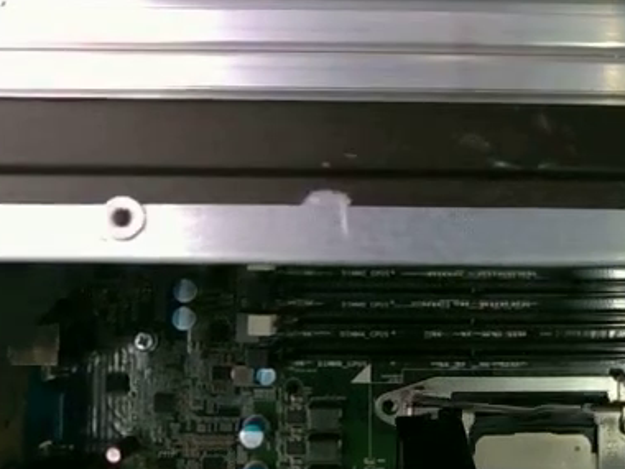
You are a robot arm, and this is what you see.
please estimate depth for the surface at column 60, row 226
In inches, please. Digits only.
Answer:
3.0
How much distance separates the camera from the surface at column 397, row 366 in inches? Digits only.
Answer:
8.7
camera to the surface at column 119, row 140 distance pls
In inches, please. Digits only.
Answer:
2.9
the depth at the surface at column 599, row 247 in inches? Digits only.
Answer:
2.8
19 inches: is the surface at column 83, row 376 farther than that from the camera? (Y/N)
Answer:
N
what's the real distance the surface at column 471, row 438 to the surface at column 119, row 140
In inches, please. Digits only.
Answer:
6.8
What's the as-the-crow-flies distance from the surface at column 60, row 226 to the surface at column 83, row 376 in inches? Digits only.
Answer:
6.6
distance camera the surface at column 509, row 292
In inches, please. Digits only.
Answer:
8.4
